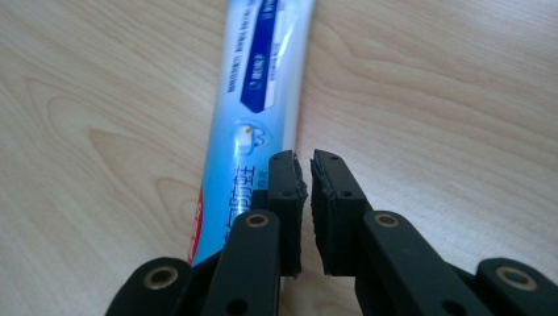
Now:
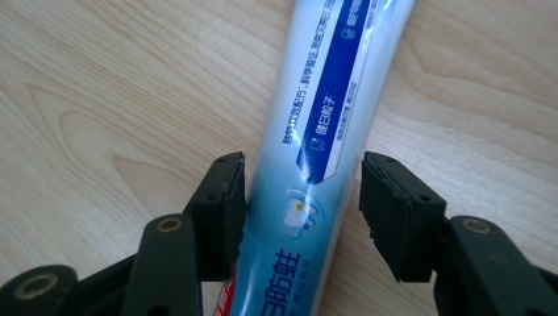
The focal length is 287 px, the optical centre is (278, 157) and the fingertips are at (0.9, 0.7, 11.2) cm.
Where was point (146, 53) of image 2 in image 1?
[131, 51]
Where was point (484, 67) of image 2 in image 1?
[401, 52]
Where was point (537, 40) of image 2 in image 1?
[438, 33]
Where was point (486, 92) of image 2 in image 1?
[403, 70]
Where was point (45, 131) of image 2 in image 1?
[33, 112]
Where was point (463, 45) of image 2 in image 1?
[384, 37]
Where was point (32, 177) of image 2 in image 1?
[12, 150]
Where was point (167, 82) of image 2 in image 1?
[145, 71]
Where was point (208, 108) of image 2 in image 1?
[176, 89]
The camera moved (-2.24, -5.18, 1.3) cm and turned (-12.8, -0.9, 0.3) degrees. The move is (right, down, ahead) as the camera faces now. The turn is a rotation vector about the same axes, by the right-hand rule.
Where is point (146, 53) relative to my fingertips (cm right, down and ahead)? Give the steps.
Match in image 1: (131, 51)
Lens distortion: small
Without the rotation = (131, 51) rotated by (12.8, 0.9, -0.3) degrees = (119, -28)
Parallax in y = -28 - 53 = -81 px
Pixels from centre = -28 - 157 = -185 px
Depth = (focal length * move down - pixels from centre * move ahead) / parallax = (287 * (-5.18) - (-185) * 1.3) / (-81) = (-1486.66 - (-240.5)) / (-81) = -1246.16 / (-81) = 15.4 cm
Right of the camera = (x - centre x) * depth / focal length = (146 - 278) * 15.4 / 287 = -7.1 cm
Down from the camera = (y - centre y) * depth / focal length = (53 - 157) * 15.4 / 287 = -5.6 cm
Offset = (right, down, depth) - fingertips = (-7.1, -5.6, 15.4) - (0.9, 0.7, 11.2) = (-8.0, -6.3, 4.2) cm
Between the fingers? no
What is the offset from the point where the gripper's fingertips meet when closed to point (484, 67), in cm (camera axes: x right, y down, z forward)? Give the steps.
Match in image 1: (401, 52)
Lens distortion: small
Without the rotation = (401, 52) rotated by (12.8, 0.9, -0.3) degrees = (421, -31)
Parallax in y = -31 - 67 = -98 px
Pixels from centre = -31 - 157 = -188 px
Depth = (focal length * move down - pixels from centre * move ahead) / parallax = (287 * (-5.18) - (-188) * 1.3) / (-98) = (-1486.66 - (-244.4)) / (-98) = -1242.26 / (-98) = 12.7 cm
Right of the camera = (x - centre x) * depth / focal length = (484 - 278) * 12.7 / 287 = 9.1 cm
Down from the camera = (y - centre y) * depth / focal length = (67 - 157) * 12.7 / 287 = -4.0 cm
Offset = (right, down, depth) - fingertips = (9.1, -4.0, 12.7) - (0.9, 0.7, 11.2) = (8.2, -4.7, 1.5) cm
Between the fingers? no
